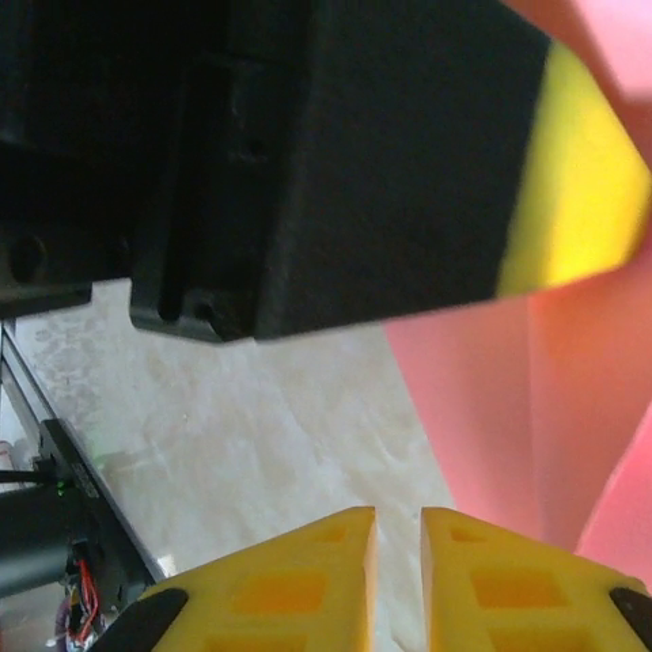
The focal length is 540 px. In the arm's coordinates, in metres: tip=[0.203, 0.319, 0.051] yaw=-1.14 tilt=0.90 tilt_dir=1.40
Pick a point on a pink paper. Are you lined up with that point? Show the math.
Pink paper: at (584, 390)
Going straight down, the gripper lands at: (530, 486)
Gap right in the image ≈ 0.014 m
Gap up in the image ≈ 0.023 m
Image right, in the arm's axes = (cos(yaw), sin(yaw)) = (cos(-1.14), sin(-1.14)) = (0.418, -0.909)
Image up, in the arm's axes = (-sin(yaw), cos(yaw)) = (0.909, 0.418)
Move = gap right * image right + gap up * image up = 0.014 * (0.418, -0.909) + 0.023 * (0.909, 0.418) = (0.027, -0.003) m
Target = tip + move = (0.203, 0.319) + (0.027, -0.003) = (0.230, 0.316) m
Length of the move = sqrt(0.027^2 + (-0.003)^2) = 0.027 m
Lined up (within 0.02 m)? 0.027 >= 0.02, so no
